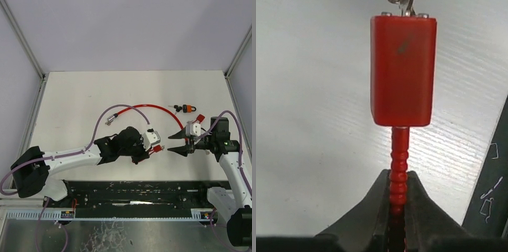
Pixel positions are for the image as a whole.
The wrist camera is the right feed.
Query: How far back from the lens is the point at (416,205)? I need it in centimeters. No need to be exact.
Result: 10 cm
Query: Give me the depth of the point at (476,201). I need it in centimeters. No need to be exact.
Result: 26 cm
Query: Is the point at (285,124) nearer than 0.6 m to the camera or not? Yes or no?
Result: Yes
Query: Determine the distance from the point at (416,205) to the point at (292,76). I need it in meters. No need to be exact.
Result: 0.18 m
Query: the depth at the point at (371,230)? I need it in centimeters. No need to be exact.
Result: 8 cm
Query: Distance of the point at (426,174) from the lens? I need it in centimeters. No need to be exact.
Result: 25 cm
